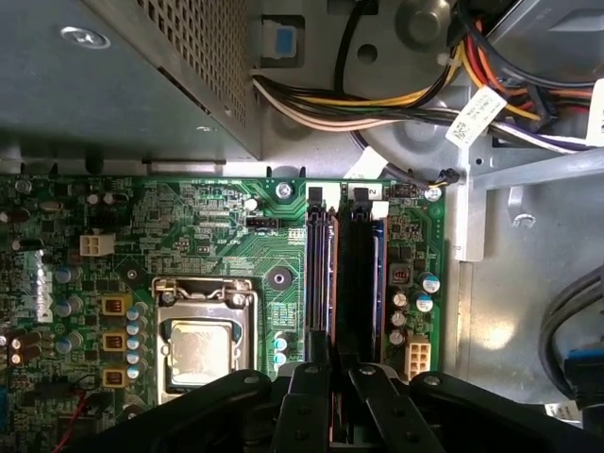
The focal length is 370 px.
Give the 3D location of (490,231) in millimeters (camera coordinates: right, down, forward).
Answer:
(99, 1, 197)

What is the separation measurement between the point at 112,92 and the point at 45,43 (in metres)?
0.024

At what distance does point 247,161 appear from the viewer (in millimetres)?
190

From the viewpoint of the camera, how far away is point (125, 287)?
18.9cm

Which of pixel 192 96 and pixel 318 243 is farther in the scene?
pixel 318 243

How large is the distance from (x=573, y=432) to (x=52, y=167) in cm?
23.2

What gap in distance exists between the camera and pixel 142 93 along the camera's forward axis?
0.082 metres

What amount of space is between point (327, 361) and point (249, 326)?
2.56 inches

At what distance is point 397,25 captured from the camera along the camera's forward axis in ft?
0.615

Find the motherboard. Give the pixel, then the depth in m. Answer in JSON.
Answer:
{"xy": [218, 227], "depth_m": 0.185}

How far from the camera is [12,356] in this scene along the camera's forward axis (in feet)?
0.627

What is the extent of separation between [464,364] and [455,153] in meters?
0.113

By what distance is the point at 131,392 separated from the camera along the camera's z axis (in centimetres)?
18.9

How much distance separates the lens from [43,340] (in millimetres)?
192

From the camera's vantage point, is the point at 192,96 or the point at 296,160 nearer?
the point at 192,96

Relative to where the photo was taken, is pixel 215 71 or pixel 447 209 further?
pixel 447 209

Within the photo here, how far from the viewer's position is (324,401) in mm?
93

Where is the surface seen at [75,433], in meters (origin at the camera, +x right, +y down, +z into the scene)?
(-0.119, 0.106, 0.193)
